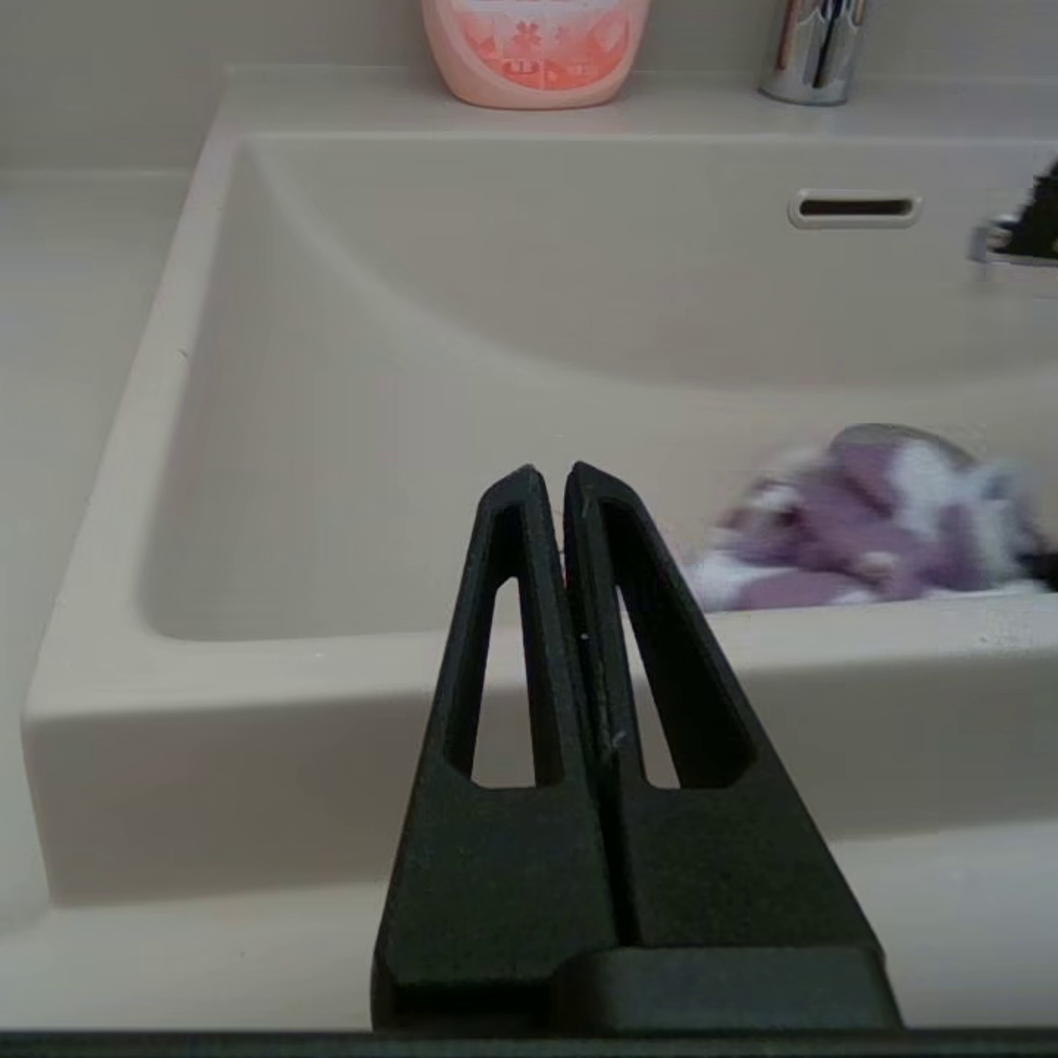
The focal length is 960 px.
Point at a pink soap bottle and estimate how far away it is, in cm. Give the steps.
Pixel: (531, 53)
Opposite edges: (435, 55), (635, 55)
Apparent size = 635 - 435 = 200 px
Real size: about 9.9 cm
Distance from the camera = focal length * real size / apparent size = 960 * 9.9 / 200 = 47.5 cm
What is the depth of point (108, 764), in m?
0.176
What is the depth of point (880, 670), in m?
0.185
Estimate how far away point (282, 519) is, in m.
0.303
